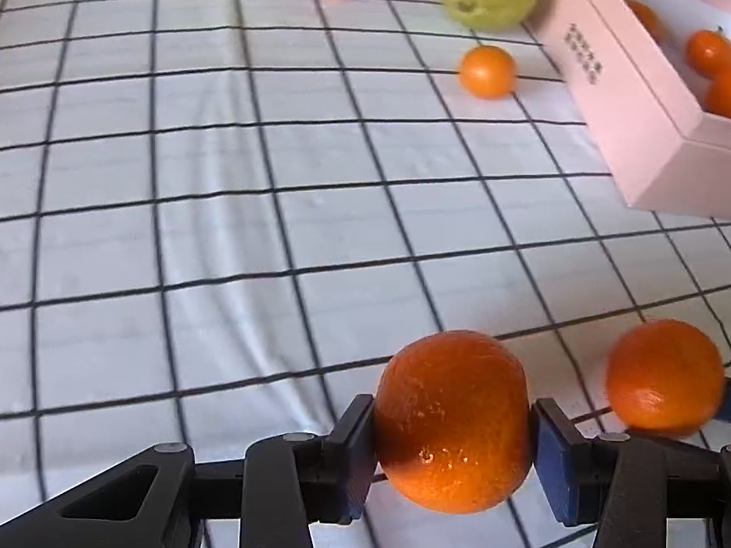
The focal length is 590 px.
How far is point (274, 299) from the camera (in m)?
0.19
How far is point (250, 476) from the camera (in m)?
0.08
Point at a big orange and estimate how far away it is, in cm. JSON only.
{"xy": [454, 423], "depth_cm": 12.6}
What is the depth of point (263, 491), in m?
0.08
